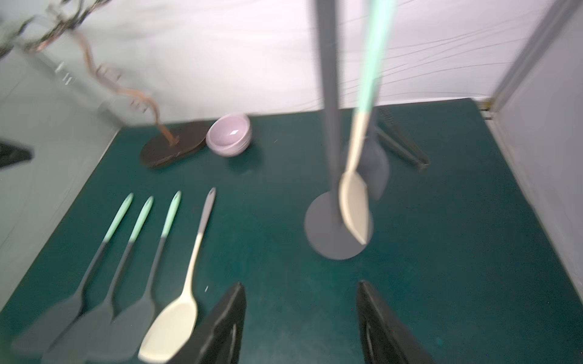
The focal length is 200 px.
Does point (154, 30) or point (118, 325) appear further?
point (154, 30)

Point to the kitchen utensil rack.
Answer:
(328, 94)

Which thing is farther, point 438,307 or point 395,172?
point 395,172

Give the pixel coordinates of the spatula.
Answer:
[357,139]

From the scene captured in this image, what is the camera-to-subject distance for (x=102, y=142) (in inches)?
26.30

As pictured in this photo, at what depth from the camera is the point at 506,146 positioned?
46.0 cm

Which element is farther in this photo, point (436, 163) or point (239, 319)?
point (436, 163)

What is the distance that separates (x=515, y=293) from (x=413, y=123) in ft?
1.204

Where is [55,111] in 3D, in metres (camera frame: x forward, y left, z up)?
(0.560, 0.668, 0.167)

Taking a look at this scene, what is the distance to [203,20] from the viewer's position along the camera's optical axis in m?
0.462

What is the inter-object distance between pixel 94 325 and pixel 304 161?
53.1 centimetres

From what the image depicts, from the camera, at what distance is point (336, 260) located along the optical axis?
0.398 m

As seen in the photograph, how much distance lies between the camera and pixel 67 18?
1.186ft

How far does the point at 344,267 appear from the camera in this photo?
0.389 m

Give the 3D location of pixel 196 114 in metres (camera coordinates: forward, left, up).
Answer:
(0.705, 0.353, 0.203)

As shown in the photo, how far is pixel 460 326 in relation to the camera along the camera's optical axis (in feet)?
1.046

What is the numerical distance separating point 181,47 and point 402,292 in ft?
2.316

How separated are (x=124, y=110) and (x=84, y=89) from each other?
105mm

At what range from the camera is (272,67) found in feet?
1.766
